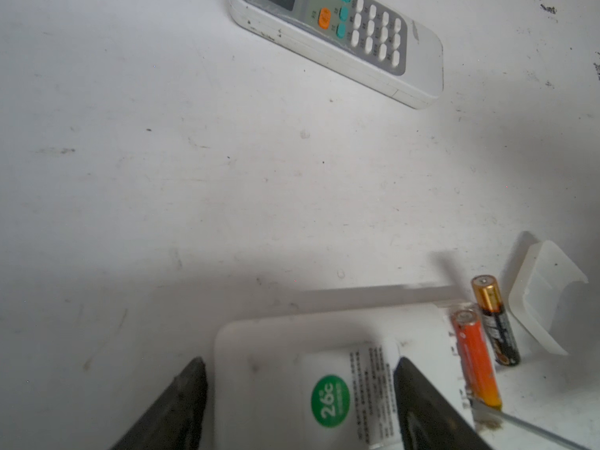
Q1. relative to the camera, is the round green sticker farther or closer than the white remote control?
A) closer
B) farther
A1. A) closer

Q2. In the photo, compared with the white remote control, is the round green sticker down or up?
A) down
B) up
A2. A) down

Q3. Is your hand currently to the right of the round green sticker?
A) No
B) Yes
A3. A) No

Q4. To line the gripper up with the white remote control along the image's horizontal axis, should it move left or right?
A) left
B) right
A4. B) right

